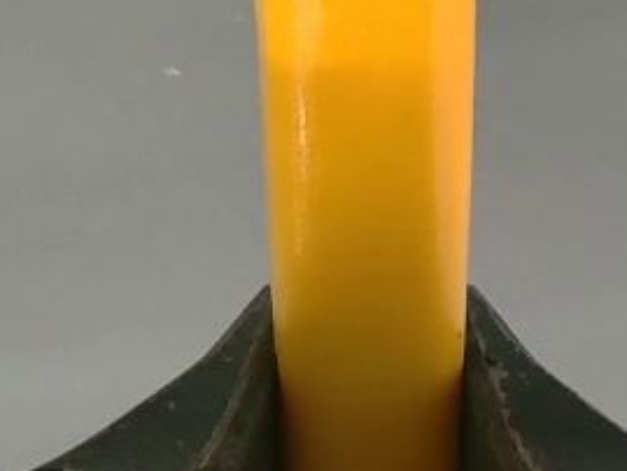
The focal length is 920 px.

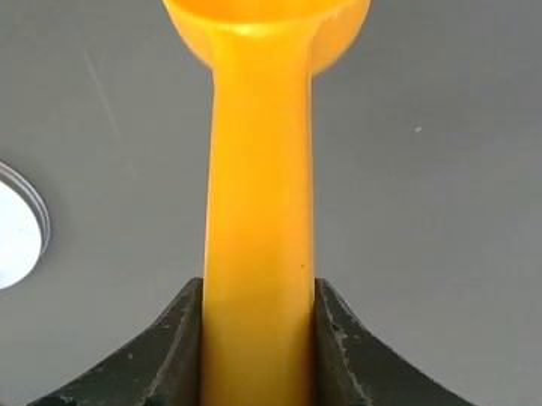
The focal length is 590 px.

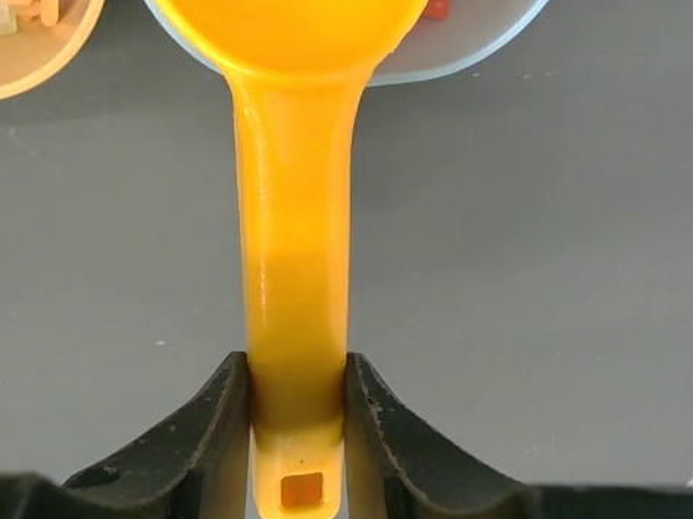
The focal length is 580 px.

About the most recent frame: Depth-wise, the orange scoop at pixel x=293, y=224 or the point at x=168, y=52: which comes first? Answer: the orange scoop at pixel x=293, y=224
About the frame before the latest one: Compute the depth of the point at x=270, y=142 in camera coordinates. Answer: 12.5 centimetres
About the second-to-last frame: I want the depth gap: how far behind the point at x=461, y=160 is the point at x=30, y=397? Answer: 7.3 centimetres
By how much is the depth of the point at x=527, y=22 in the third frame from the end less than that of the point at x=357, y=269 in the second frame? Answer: 13.5 centimetres
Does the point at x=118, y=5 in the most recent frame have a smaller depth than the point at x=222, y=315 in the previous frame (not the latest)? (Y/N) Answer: N
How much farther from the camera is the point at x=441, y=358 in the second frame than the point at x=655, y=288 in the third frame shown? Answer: 11.1 centimetres
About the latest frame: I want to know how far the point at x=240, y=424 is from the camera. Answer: 10.5 centimetres
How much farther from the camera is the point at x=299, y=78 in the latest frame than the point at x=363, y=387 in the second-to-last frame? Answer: 2.1 centimetres
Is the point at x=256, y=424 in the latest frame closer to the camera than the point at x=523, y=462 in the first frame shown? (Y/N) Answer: N
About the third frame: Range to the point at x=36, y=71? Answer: 12.3 centimetres
